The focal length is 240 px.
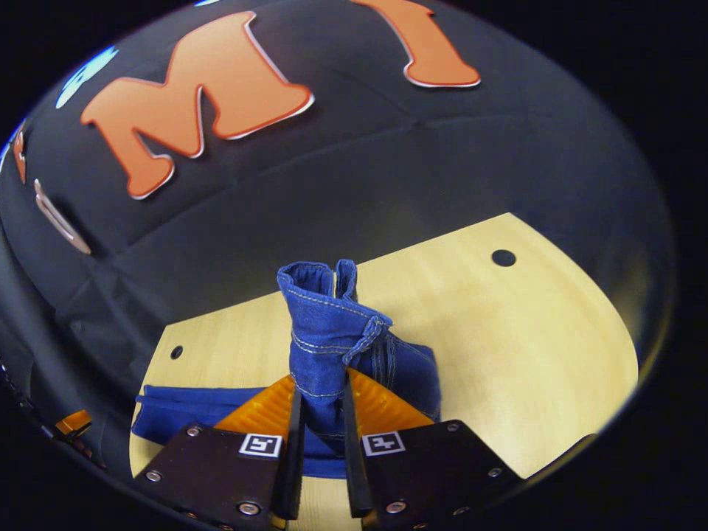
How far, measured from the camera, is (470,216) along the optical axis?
482 mm

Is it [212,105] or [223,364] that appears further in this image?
[223,364]

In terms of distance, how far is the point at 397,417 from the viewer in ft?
0.275

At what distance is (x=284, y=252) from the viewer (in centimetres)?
44.0

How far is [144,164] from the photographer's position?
0.235 meters

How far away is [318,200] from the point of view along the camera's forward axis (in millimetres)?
377

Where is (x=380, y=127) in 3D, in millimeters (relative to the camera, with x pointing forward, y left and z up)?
(305, -49, 239)

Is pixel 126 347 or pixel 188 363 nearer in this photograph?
pixel 188 363

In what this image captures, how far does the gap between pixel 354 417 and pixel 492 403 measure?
0.266 metres

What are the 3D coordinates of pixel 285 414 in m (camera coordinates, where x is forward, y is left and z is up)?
(0.084, 0.028, -0.077)

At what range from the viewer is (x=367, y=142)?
0.321 meters

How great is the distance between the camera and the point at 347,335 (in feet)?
0.376

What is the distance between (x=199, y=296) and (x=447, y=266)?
0.564m

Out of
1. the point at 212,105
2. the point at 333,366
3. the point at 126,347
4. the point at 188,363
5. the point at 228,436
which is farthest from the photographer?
the point at 126,347

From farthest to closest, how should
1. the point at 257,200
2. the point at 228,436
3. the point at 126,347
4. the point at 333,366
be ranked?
1. the point at 126,347
2. the point at 257,200
3. the point at 333,366
4. the point at 228,436

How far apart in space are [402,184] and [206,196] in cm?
33.3

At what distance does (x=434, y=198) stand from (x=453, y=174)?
68 mm

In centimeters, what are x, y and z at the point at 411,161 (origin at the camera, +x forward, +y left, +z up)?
(35.9, -10.4, 19.8)

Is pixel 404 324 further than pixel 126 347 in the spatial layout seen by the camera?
No

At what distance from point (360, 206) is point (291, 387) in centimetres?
35.5

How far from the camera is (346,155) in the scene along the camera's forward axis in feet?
1.081

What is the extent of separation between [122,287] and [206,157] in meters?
0.474

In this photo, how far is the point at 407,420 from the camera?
80 millimetres
